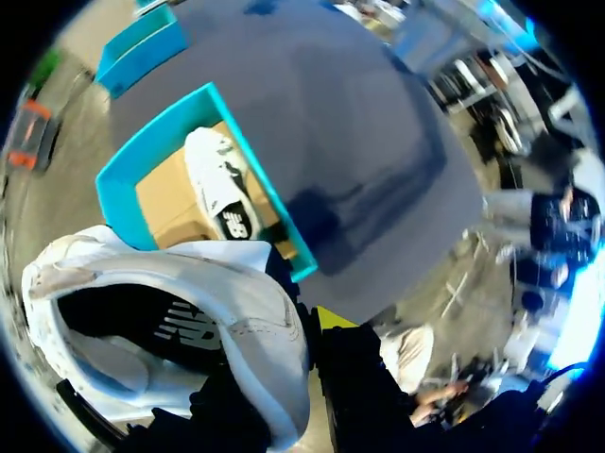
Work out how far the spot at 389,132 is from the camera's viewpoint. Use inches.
17.4 in
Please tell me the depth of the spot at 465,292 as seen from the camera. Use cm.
139.6 cm
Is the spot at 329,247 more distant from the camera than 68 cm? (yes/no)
no
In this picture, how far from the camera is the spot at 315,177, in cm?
42.3 cm
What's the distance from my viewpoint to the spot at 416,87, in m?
0.454 m
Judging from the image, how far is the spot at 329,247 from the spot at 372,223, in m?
0.118 m
